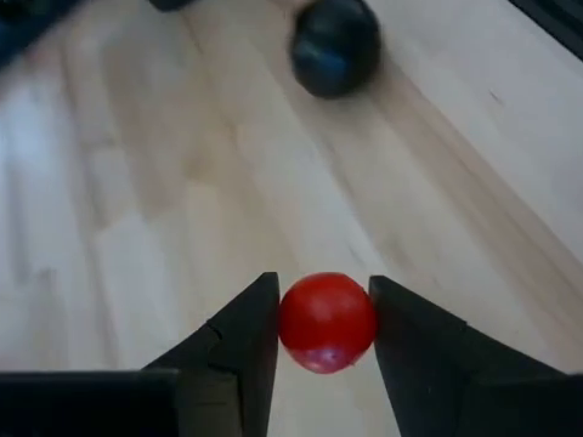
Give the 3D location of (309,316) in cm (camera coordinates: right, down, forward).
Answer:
(0.4, 2.2, 9.0)

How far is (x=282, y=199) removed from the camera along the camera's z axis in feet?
0.804

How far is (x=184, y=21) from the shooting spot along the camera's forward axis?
0.341 meters

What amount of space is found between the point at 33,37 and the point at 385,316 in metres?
0.505

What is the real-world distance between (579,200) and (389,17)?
0.162 meters

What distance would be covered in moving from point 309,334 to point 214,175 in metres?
0.199

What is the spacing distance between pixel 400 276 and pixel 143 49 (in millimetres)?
300

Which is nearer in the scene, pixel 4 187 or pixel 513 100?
pixel 513 100

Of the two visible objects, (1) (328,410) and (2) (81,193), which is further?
(2) (81,193)

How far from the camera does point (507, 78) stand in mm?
216

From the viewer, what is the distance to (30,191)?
13.61 inches

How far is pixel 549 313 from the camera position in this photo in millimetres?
173

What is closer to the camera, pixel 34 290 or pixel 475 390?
pixel 475 390

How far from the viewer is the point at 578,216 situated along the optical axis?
0.181 metres

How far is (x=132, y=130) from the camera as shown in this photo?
1.049ft

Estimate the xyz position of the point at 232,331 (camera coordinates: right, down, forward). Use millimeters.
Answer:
(-11, 21, 71)

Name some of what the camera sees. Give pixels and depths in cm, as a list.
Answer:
- berry (324, 322): 8.9 cm

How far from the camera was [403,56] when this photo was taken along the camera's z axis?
0.807 ft
